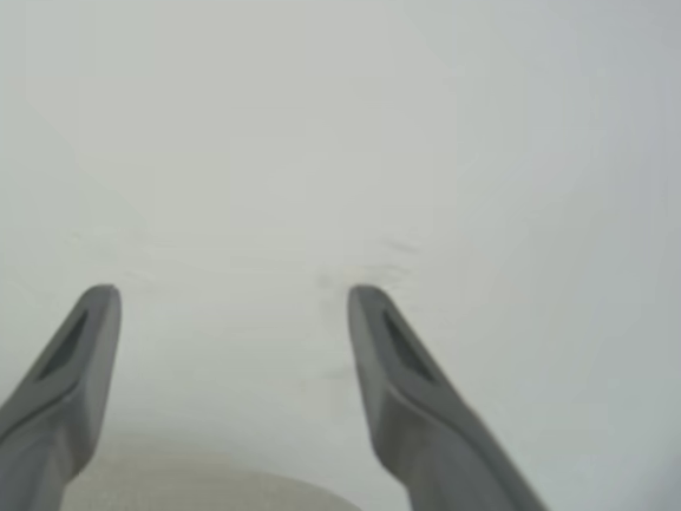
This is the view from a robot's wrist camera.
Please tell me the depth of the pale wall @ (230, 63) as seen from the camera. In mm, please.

461 millimetres from the camera.

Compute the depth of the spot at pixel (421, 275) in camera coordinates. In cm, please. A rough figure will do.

57 centimetres, roughly.

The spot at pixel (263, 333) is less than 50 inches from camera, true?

yes

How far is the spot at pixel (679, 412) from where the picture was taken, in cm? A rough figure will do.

Depth: 72 centimetres.

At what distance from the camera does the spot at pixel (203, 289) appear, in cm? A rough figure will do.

Roughly 52 centimetres.

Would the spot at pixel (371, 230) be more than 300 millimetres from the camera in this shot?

yes

